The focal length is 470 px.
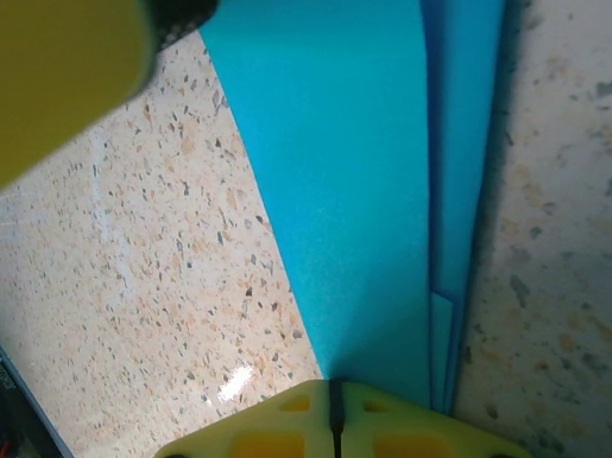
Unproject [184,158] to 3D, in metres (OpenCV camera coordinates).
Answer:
(-0.030, -0.018, 0.119)

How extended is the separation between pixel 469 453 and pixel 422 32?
0.057 meters

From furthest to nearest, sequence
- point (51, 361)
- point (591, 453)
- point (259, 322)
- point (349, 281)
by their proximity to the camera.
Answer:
point (51, 361) → point (259, 322) → point (349, 281) → point (591, 453)

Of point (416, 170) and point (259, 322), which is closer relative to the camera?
point (416, 170)

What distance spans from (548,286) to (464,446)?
0.025m

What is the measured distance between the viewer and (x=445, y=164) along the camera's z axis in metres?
0.064

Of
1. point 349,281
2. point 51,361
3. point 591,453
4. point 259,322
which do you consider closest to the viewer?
point 591,453

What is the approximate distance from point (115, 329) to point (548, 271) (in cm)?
16.3

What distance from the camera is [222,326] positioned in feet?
0.404

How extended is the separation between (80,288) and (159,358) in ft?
0.222

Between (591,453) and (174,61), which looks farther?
(174,61)

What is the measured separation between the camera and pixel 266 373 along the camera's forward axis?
11.3cm

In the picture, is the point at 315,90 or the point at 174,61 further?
the point at 174,61

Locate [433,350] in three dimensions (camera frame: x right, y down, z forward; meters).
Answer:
(0.020, 0.020, 0.073)

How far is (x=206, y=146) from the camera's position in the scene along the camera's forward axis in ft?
0.365

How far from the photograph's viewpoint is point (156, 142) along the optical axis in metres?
0.128

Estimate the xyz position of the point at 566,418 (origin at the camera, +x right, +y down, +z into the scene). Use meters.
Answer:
(0.036, 0.026, 0.062)

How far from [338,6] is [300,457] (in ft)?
0.224

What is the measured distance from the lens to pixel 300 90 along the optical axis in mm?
79

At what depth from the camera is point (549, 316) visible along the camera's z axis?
61mm

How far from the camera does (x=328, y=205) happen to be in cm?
8.1

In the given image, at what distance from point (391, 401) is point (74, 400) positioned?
0.226 m

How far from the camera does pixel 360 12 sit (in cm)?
6.7
